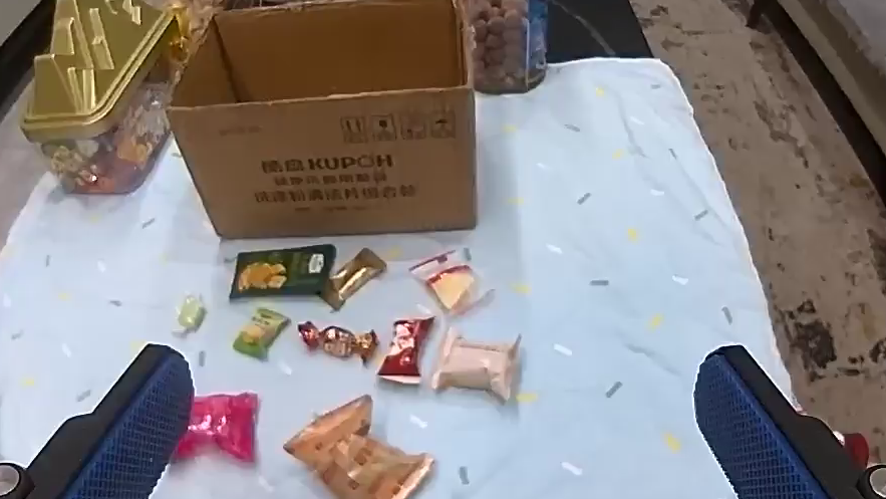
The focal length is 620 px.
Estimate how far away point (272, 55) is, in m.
0.563
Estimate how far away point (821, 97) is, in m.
1.242
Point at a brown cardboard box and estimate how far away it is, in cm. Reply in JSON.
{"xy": [332, 114], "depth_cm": 43.3}
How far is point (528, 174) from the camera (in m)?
0.572
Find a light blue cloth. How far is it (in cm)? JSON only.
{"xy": [611, 246], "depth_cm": 50.3}
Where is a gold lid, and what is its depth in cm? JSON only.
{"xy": [109, 37], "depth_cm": 56.0}
